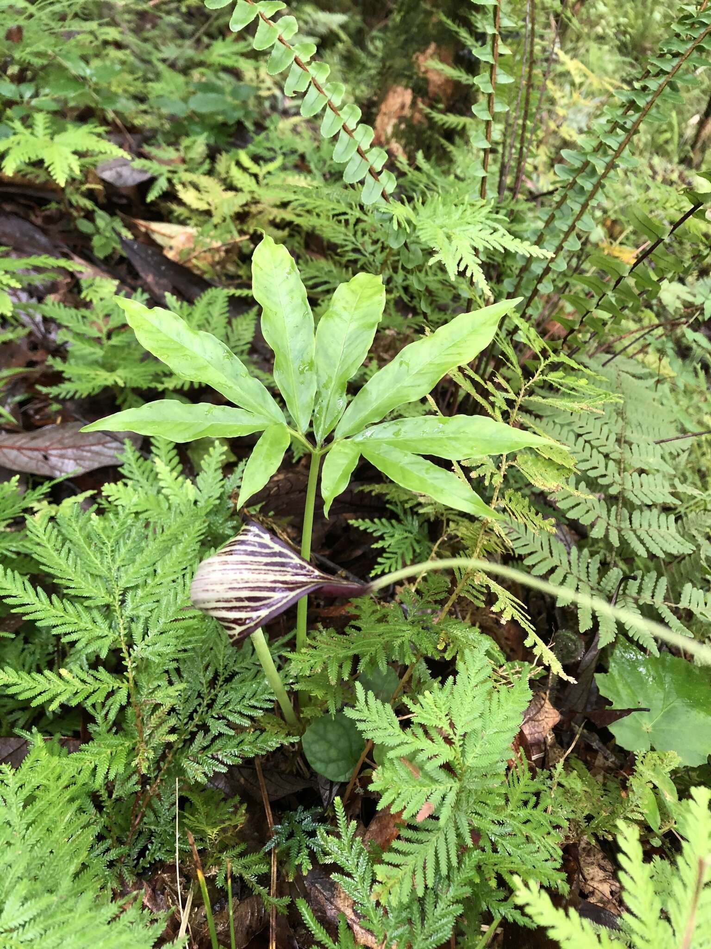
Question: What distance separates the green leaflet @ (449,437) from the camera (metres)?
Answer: approximately 0.297 metres

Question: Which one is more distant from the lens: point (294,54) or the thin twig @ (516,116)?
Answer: the thin twig @ (516,116)

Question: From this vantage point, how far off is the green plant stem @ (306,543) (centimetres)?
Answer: approximately 33.7 centimetres

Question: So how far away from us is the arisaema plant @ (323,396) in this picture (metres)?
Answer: approximately 0.325 metres

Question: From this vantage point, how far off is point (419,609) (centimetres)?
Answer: approximately 38.2 centimetres

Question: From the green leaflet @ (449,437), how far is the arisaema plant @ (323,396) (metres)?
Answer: approximately 0.067 metres

